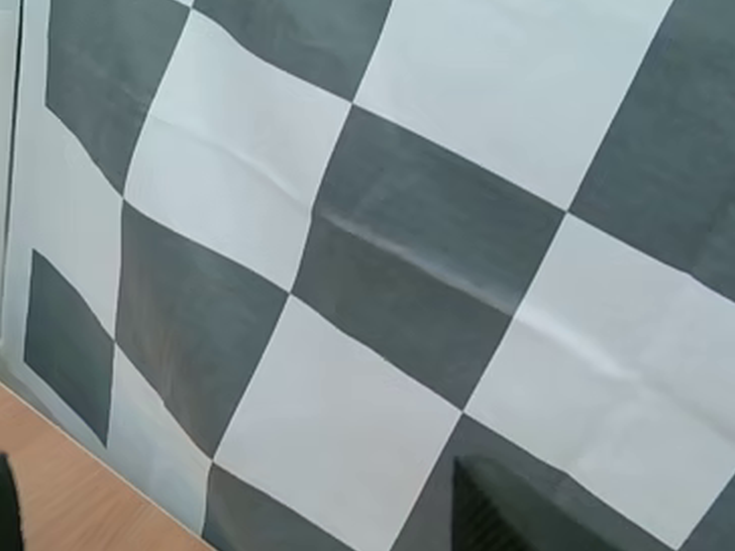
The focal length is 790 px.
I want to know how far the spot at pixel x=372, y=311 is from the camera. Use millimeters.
Close to 551 millimeters.

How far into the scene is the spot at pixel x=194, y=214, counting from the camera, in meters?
Its depth is about 0.596 meters.

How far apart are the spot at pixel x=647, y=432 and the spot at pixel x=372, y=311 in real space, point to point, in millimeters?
192 millimeters or so.

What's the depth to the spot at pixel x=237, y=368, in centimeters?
The depth is 61.6 centimeters.

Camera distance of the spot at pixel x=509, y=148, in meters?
It's 0.474 meters away.

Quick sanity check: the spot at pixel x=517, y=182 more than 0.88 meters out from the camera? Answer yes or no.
No

